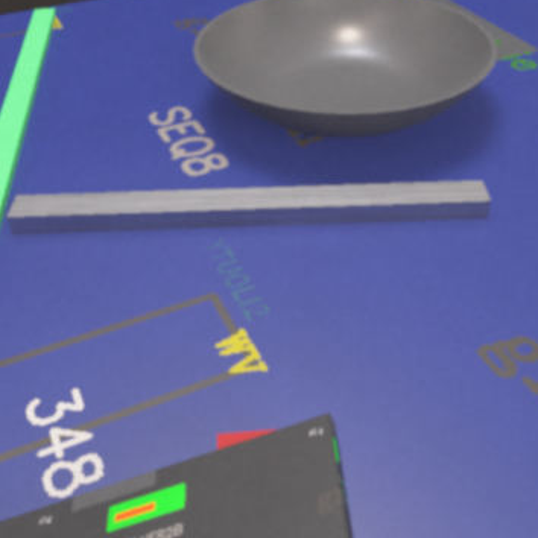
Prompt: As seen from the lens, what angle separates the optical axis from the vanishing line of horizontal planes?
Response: 40°

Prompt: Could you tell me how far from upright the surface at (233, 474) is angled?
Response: 70°

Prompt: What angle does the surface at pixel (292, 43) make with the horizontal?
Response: 38°

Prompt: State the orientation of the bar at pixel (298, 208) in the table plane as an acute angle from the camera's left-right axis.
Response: 0°

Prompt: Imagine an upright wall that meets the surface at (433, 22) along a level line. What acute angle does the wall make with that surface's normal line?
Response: 54°

